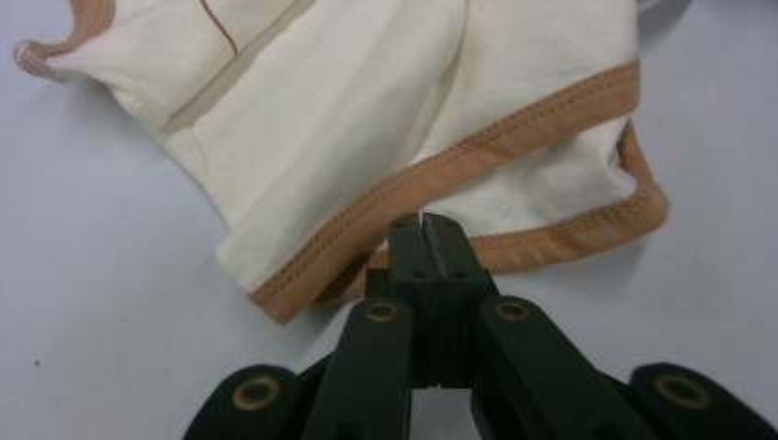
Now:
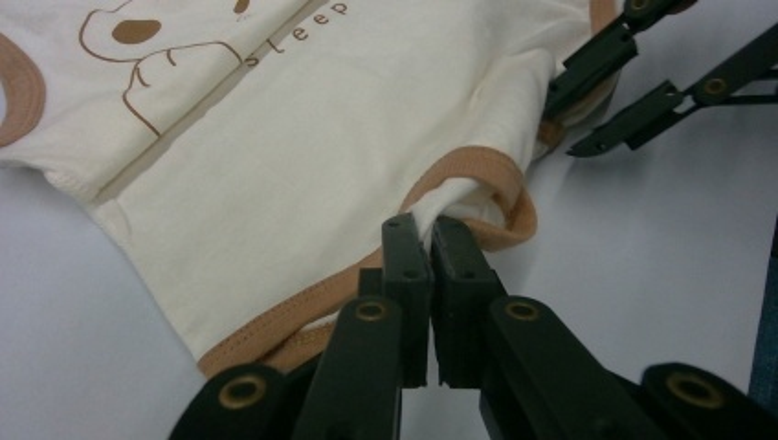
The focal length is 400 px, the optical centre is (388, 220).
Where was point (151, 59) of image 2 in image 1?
out of view
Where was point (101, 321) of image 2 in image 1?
[176, 271]
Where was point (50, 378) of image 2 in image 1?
[122, 332]
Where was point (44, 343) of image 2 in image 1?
[115, 290]
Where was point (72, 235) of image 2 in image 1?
[143, 166]
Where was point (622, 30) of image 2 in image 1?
out of view
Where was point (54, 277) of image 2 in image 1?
[124, 214]
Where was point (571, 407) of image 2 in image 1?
on the gripper
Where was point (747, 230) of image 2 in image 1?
out of view
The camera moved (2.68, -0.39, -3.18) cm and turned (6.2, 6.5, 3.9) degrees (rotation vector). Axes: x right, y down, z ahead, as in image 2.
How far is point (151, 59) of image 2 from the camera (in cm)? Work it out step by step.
In image 1: out of view, so can't triangulate
Depth by eye ≈ 19.2 cm
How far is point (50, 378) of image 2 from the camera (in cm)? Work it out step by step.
In image 1: (122, 332)
Lens distortion: small
With the camera's turn undone = (122, 332) rotated by (-6.2, -6.5, -3.9) degrees = (49, 415)
Disparity in y = 415 - 378 = 37 px
Pixels from centre = 415 - 220 = 195 px
Depth = (focal length · move down - pixels from centre · move ahead) / disparity = (400 · (-0.39) - 195 · (-3.18)) / 37 = (-156 - (-620.1)) / 37 = 464.1 / 37 = 12.5 cm
